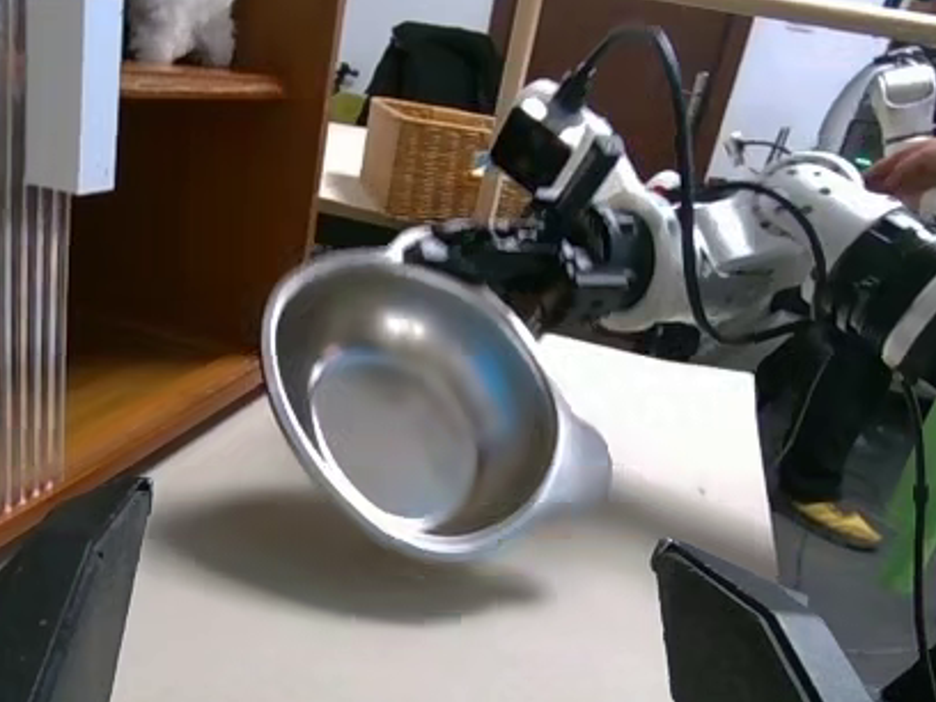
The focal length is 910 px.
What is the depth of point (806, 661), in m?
0.079
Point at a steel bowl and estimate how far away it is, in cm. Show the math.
Pixel: (414, 398)
Edges: (320, 259), (510, 535)
Size in the image = √((510 − 320)² + (535 − 259)²) = 335 px
Physical size ≈ 13.8 cm
Depth = focal length × physical size / size in the image = 910 × 13.8 / 335 = 37.5 cm
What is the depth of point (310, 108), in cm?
44.2
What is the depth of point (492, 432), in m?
0.387
